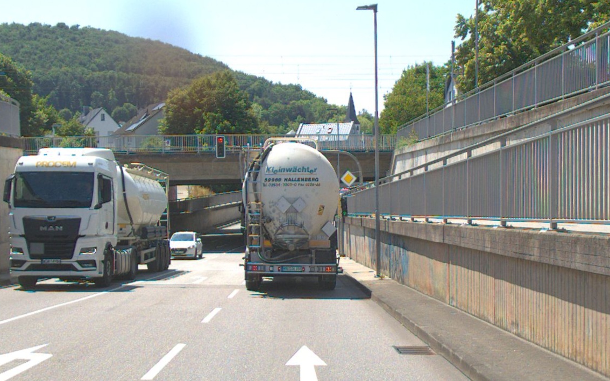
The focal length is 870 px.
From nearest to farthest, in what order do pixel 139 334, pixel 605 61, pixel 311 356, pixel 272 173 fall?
pixel 311 356 < pixel 139 334 < pixel 605 61 < pixel 272 173

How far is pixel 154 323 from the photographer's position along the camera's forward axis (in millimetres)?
14917

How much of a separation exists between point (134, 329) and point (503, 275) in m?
5.83

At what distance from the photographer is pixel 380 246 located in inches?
1193

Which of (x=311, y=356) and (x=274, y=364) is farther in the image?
(x=311, y=356)

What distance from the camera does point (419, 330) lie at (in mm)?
13415

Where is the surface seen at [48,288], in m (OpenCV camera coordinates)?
(-7.19, 2.61, 24.39)

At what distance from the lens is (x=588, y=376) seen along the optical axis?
824cm

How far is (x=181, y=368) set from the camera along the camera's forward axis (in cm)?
1009

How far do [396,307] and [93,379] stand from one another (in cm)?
866

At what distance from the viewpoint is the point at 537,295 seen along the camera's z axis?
10.8 metres

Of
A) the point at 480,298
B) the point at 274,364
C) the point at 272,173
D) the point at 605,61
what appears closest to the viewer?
the point at 274,364

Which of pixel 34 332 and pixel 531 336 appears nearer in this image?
pixel 531 336

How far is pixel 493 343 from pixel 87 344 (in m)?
5.52

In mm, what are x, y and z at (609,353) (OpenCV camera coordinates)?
(2968, 1516, 8360)

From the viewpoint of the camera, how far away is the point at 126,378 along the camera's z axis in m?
9.22

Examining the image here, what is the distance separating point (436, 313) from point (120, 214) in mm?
13998

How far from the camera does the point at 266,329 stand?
14.1 metres

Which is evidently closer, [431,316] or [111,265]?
[431,316]

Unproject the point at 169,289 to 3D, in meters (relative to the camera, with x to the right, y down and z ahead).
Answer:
(-3.80, 2.63, 24.25)

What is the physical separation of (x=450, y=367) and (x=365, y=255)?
2670cm

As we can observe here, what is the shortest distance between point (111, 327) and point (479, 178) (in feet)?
21.2

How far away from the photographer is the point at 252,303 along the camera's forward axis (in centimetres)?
1947
